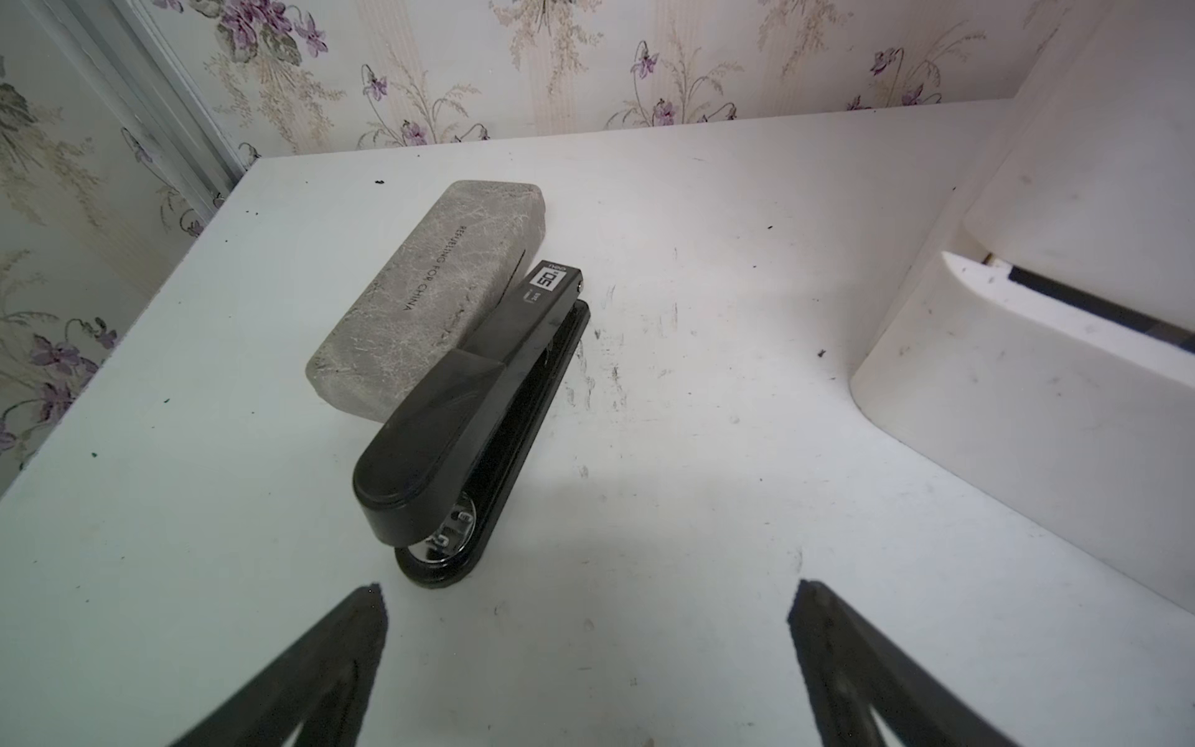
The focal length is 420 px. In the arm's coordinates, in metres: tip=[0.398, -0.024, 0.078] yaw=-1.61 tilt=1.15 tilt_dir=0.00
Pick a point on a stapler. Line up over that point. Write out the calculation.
Stapler: pixel (437, 468)
Going straight down, the gripper lands at: (605, 651)
Offset right in the image ≈ -0.051 m
Offset up in the image ≈ 0.040 m
Image right, in the arm's axes = (cos(yaw), sin(yaw)) = (cos(-1.61), sin(-1.61)) = (-0.039, -0.999)
Image up, in the arm's axes = (-sin(yaw), cos(yaw)) = (0.999, -0.039)
Move = offset right × image right + offset up × image up = -0.051 × (-0.039, -0.999) + 0.040 × (0.999, -0.039) = (0.042, 0.049) m
Target = tip + move = (0.398, -0.024) + (0.042, 0.049) = (0.440, 0.025) m
Distance to move = √(0.042² + 0.049²) = 0.065 m
Lined up before the move (within 0.02 m)? 0.065 ≥ 0.02, so no
